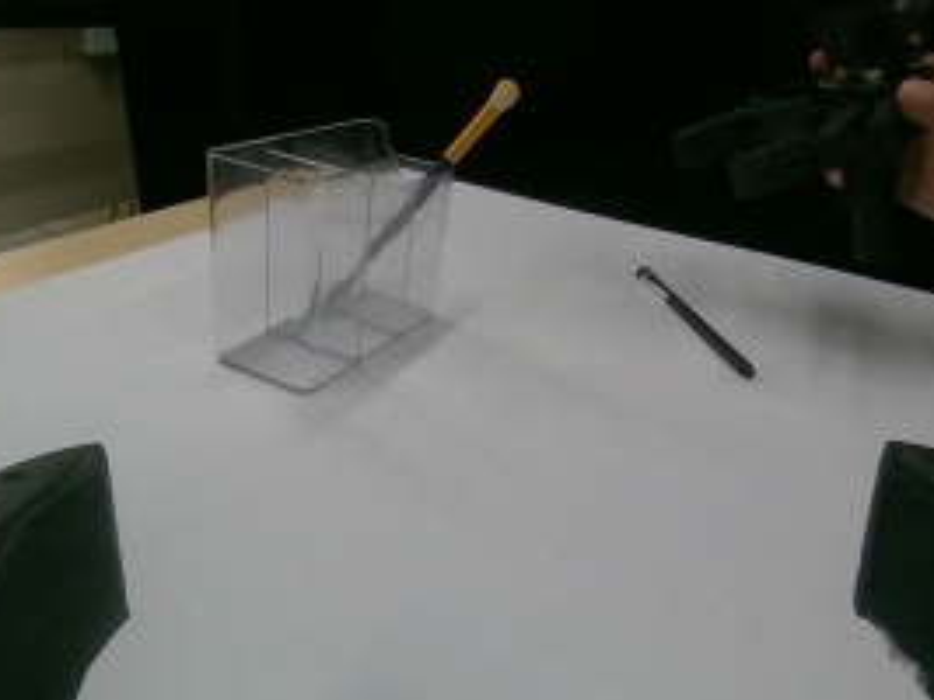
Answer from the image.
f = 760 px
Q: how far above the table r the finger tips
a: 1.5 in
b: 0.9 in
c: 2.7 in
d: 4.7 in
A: d
